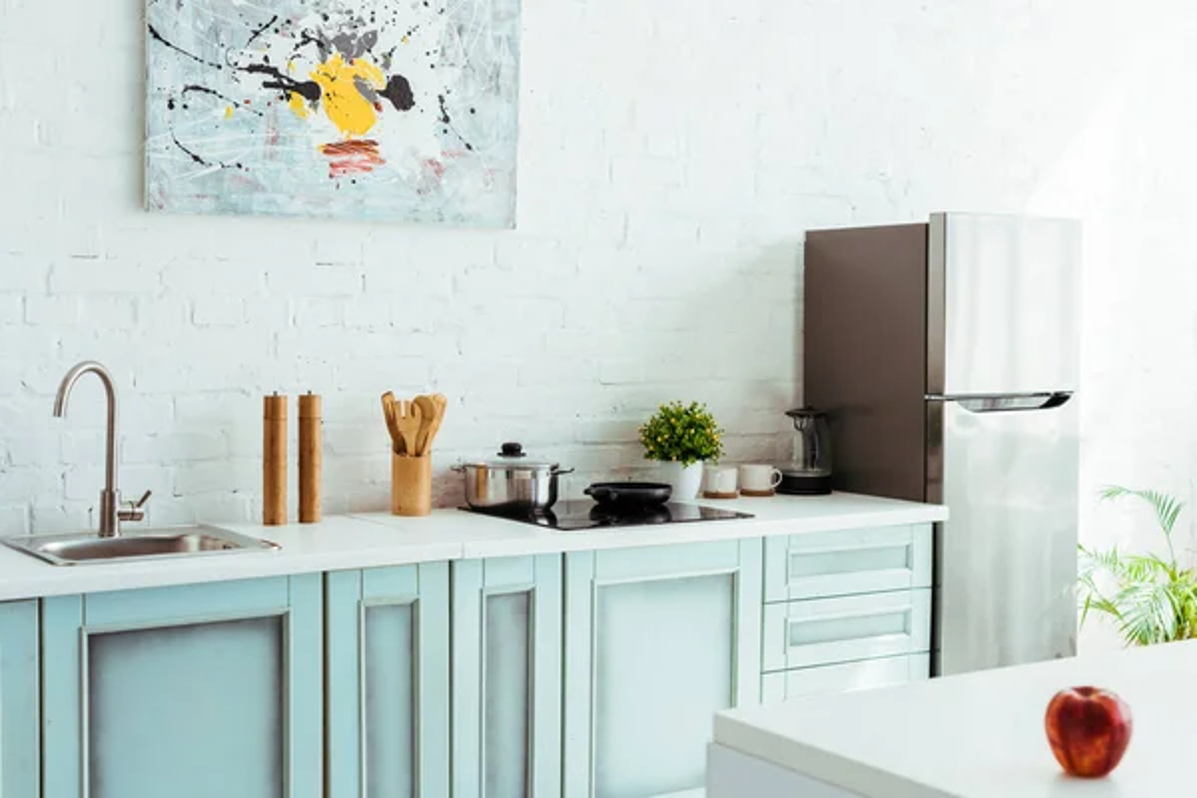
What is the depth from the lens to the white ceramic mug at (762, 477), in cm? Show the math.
Edges: (738, 479), (781, 479)
Real size across the line of sight ≈ 12.3 cm
Size in pixels = 781 - 738 = 43 px
Focal length ≈ 1520 px
Depth = focal length · real size / size in pixels = 1520 · 12.3 / 43 = 434.8 cm
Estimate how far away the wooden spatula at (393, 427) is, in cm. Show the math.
Edges: (387, 391), (400, 454)
Real size across the line of sight ≈ 15.9 cm
Size in pixels = √((400 - 387)² + (454 - 391)²) = 64 px
Depth = focal length · real size / size in pixels = 1520 · 15.9 / 64 = 377.6 cm
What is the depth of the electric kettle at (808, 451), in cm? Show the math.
Edges: (805, 405), (804, 494)
Real size across the line of sight ≈ 26.2 cm
Size in pixels = √((805 - 804)² + (494 - 405)²) = 89 px
Depth = focal length · real size / size in pixels = 1520 · 26.2 / 89 = 447.5 cm
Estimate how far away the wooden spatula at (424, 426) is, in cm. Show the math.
Edges: (422, 395), (424, 454)
Real size across the line of sight ≈ 14.5 cm
Size in pixels = √((424 - 422)² + (454 - 395)²) = 59 px
Depth = focal length · real size / size in pixels = 1520 · 14.5 / 59 = 373.6 cm
